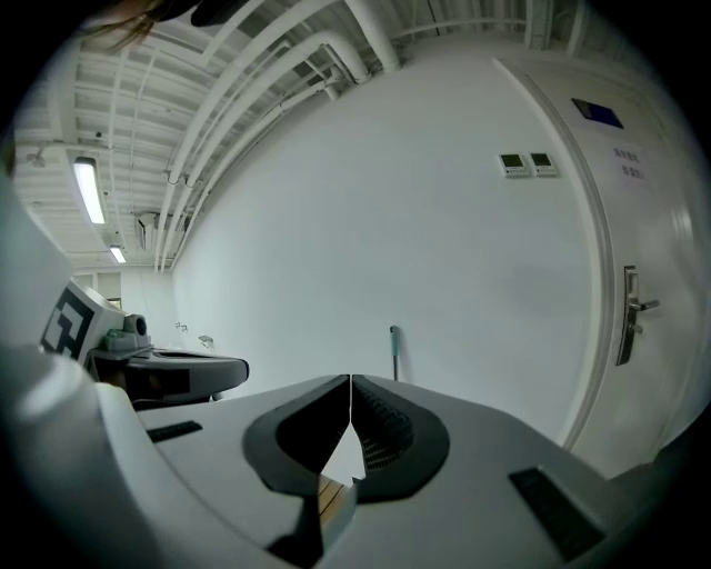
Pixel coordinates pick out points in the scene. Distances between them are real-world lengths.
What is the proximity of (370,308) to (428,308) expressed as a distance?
19.8 centimetres

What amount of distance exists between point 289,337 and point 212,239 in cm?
135.7

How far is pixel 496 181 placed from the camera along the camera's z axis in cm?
38.0

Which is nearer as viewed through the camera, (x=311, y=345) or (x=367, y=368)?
(x=367, y=368)

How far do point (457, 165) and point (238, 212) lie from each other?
1.363m

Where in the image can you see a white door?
(650, 255)

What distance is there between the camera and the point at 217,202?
1.284m

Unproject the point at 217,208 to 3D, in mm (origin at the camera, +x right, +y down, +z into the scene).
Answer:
(-1345, -756, 1272)

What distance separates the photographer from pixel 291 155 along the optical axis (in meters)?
0.778

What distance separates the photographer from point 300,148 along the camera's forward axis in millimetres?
748

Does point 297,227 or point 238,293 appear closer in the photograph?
point 297,227

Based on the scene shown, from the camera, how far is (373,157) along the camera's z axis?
1.855 ft

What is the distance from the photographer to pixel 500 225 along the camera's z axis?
15.32 inches

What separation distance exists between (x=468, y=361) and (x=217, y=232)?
1950 millimetres

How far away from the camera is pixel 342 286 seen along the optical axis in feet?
2.108

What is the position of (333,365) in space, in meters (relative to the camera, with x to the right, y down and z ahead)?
(-0.092, 0.340, 0.676)

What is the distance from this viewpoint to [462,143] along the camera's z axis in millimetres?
411

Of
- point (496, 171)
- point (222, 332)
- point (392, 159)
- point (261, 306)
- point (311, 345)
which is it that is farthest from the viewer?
point (222, 332)
